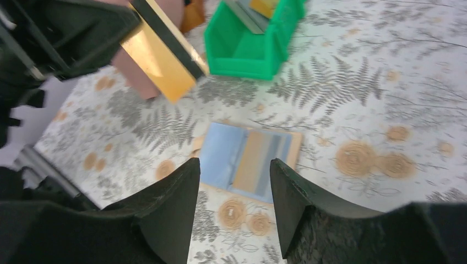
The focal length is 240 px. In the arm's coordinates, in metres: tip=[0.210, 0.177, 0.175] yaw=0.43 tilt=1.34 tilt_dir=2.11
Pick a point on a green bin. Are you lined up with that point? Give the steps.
Green bin: pixel (255, 65)
Spot straight below the gripper: (296, 204)
Error right in the image: about -0.030 m
Error up in the image: about 0.196 m
Image right, in the arm's axes = (cos(yaw), sin(yaw)) = (cos(0.43), sin(0.43)) = (0.909, 0.417)
Image up, in the arm's axes = (-sin(yaw), cos(yaw)) = (-0.417, 0.909)
Move = error right * image right + error up * image up = -0.030 * (0.909, 0.417) + 0.196 * (-0.417, 0.909) = (-0.109, 0.166) m
Goal = tip + move = (0.210, 0.177) + (-0.109, 0.166) = (0.101, 0.343) m
Distance to move = sqrt((-0.109)^2 + 0.166^2) = 0.199 m
Lined up (within 0.02 m)? 0.199 >= 0.02, so no
